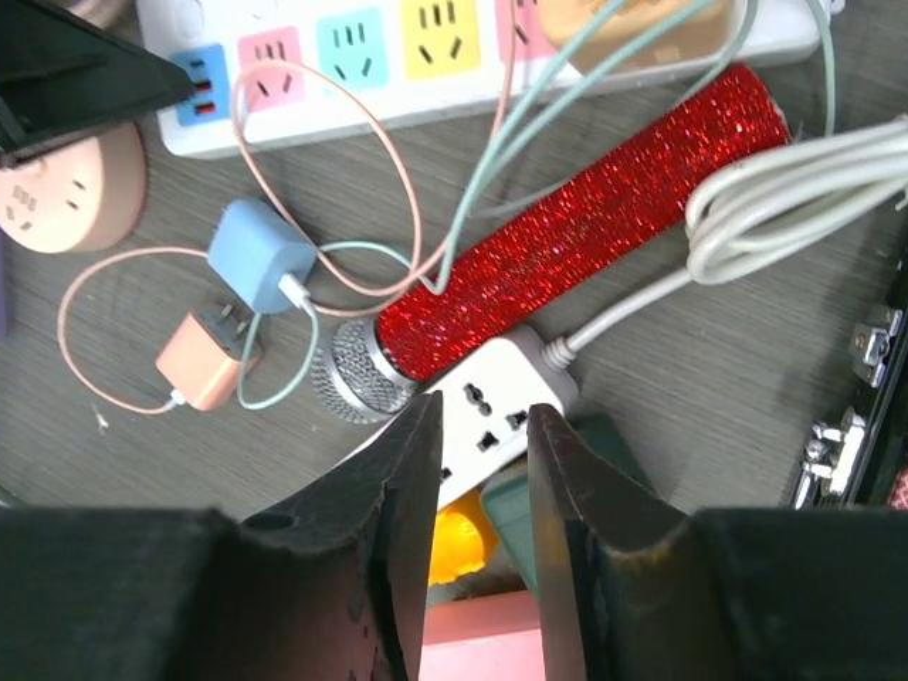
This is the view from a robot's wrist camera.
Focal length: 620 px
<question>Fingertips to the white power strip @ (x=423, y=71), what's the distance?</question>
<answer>approx. 17.1cm</answer>
